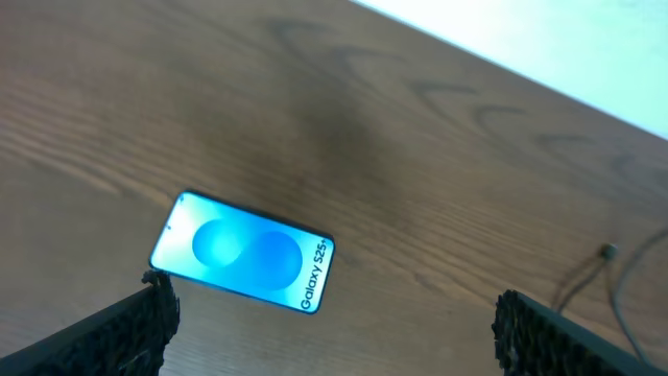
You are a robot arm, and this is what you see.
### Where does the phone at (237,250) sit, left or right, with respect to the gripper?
left

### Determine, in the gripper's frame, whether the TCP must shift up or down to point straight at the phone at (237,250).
down

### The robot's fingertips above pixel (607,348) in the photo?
yes

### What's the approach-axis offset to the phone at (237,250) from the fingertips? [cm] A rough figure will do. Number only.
19

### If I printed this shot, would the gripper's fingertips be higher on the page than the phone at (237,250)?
no

